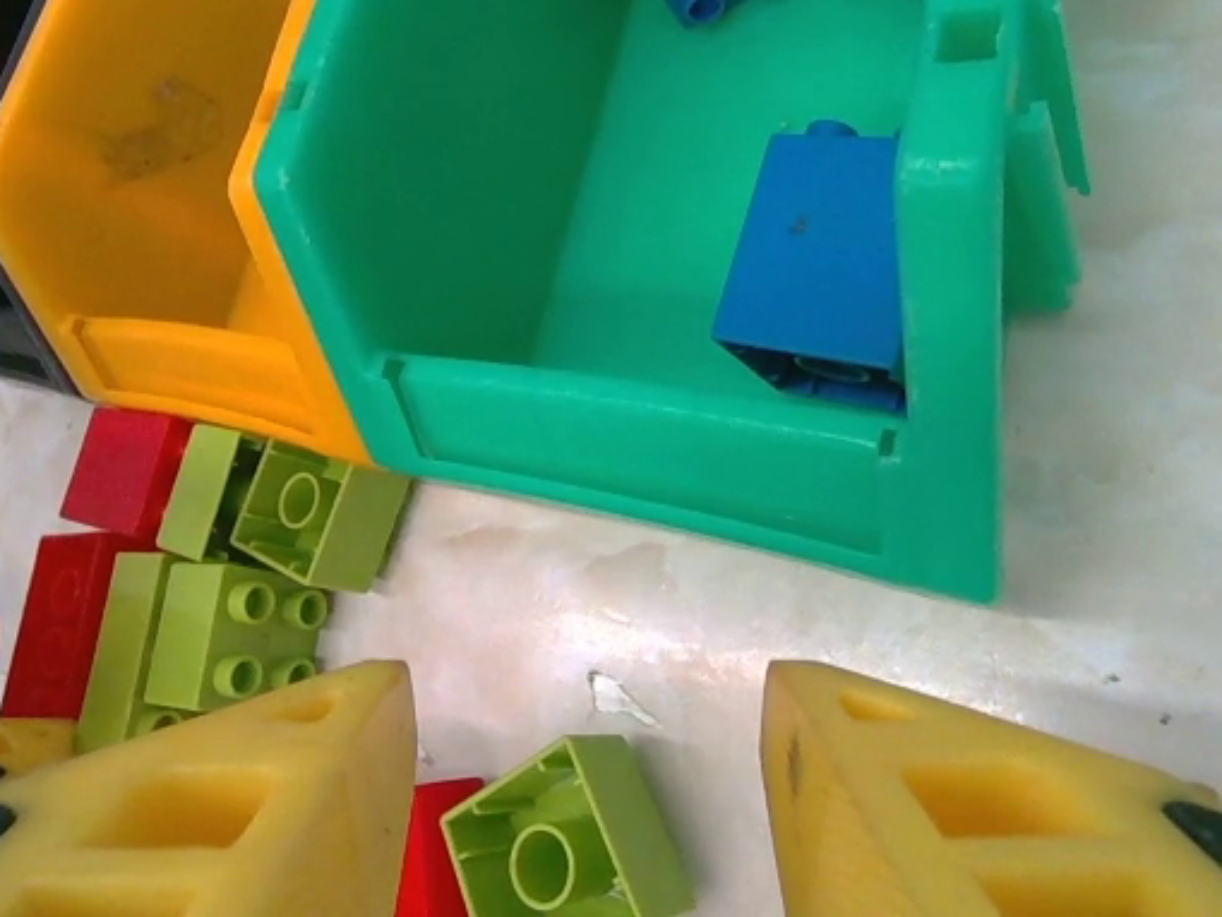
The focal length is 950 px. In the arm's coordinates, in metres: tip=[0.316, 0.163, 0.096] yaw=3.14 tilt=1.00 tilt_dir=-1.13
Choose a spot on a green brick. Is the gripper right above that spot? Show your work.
Green brick: pixel (238, 627)
Where the gripper would land: (867, 731)
Gap right in the image ≈ -0.134 m
Gap up in the image ≈ 0.024 m
Image right, in the arm's axes = (cos(yaw), sin(yaw)) = (cos(3.14), sin(3.14)) = (-1.000, 0.002)
Image up, in the arm's axes = (-sin(yaw), cos(yaw)) = (-0.002, -1.000)
Move = gap right × image right + gap up × image up = -0.134 × (-1.000, 0.002) + 0.024 × (-0.002, -1.000) = (0.134, -0.024) m
Target = tip + move = (0.316, 0.163) + (0.134, -0.024) = (0.450, 0.139) m
Distance to move = √(0.134² + (-0.024)²) = 0.136 m
Lined up (within 0.02 m)? 0.136 ≥ 0.02, so no
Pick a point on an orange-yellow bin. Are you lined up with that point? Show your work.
Orange-yellow bin: pixel (111, 202)
Where the gripper would land: (867, 731)
Gap right in the image ≈ -0.173 m
Gap up in the image ≈ 0.136 m
Image right, in the arm's axes = (cos(yaw), sin(yaw)) = (cos(3.14), sin(3.14)) = (-1.000, 0.002)
Image up, in the arm's axes = (-sin(yaw), cos(yaw)) = (-0.002, -1.000)
Move = gap right × image right + gap up × image up = -0.173 × (-1.000, 0.002) + 0.136 × (-0.002, -1.000) = (0.173, -0.136) m
Target = tip + move = (0.316, 0.163) + (0.173, -0.136) = (0.489, 0.027) m
Distance to move = √(0.173² + (-0.136)²) = 0.220 m
Lined up (within 0.02 m)? 0.220 ≥ 0.02, so no
